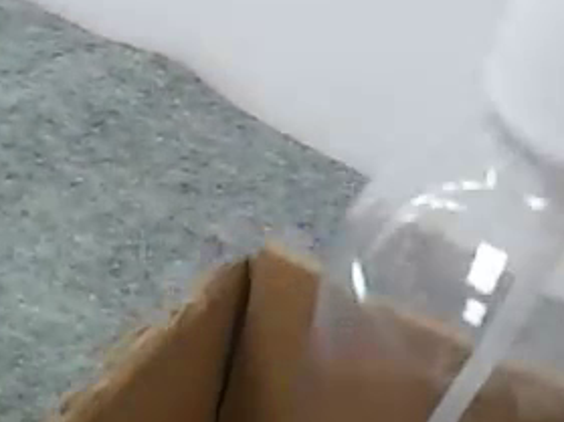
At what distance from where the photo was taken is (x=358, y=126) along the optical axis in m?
0.352

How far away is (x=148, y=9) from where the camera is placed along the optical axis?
0.380m

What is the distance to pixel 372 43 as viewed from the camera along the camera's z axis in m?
0.333

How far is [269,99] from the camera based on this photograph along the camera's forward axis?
1.208ft

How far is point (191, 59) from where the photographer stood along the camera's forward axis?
14.92 inches

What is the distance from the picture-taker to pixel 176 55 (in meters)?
0.381

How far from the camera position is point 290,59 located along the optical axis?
357mm
